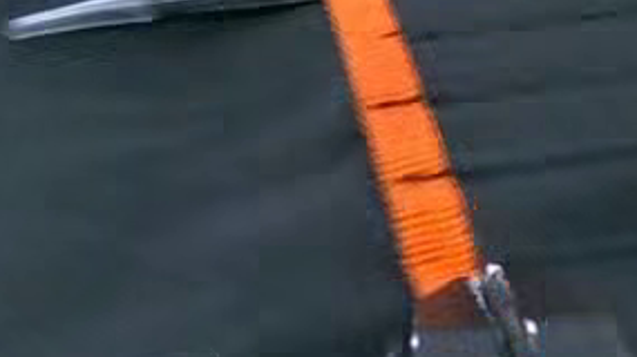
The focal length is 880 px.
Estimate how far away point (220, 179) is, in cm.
14.0
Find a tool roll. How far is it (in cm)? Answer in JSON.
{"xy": [7, 277], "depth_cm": 12.8}
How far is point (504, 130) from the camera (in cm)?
14.6
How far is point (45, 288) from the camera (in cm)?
12.8
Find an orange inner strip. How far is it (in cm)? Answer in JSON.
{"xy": [425, 199], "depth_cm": 13.7}
